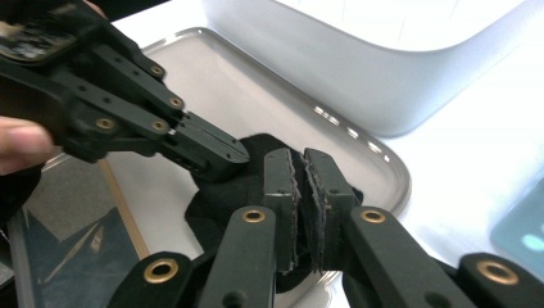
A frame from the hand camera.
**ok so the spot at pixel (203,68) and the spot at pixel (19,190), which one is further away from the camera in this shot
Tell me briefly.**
The spot at pixel (203,68).

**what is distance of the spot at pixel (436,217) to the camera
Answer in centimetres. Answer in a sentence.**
Its depth is about 16.7 cm.

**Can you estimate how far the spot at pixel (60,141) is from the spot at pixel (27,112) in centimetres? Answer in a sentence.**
It's about 1.5 cm.

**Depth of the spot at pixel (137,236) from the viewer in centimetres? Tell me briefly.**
About 18.1 cm from the camera.

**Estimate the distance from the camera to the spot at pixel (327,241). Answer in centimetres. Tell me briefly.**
Depth: 7.4 cm.

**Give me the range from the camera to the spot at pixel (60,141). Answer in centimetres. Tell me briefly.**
Approximately 11.5 cm.

